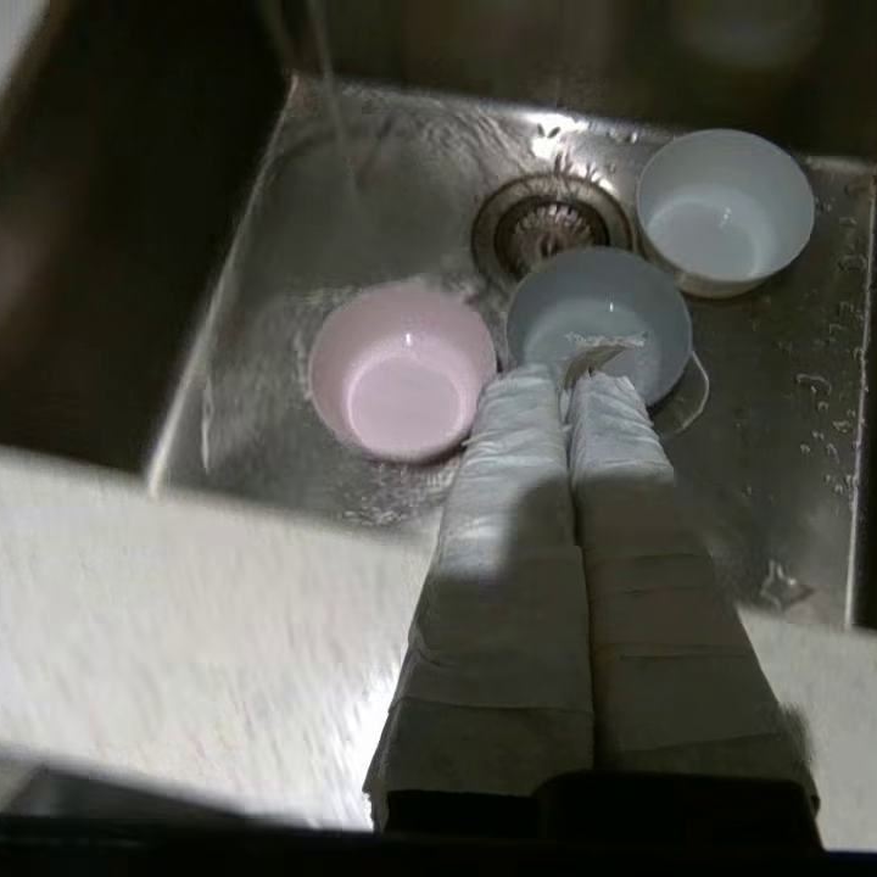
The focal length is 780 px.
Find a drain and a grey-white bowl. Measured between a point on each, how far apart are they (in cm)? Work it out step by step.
Drain: at (547, 228), depth ~ 58.1 cm
Grey-white bowl: at (726, 210), depth ~ 56.4 cm
Gap in the image plane ~ 12.9 cm
Depth gap = 58.1 - 56.4 = 1.7 cm
Total distance = sqrt(gap in the image plane**2 + depth gap**2) = sqrt(12.9**2 + 1.7**2) = 13.0 cm
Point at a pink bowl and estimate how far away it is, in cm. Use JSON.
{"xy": [401, 383], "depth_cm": 54.2}
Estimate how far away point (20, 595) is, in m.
0.288
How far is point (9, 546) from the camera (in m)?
0.294
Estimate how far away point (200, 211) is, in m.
0.544
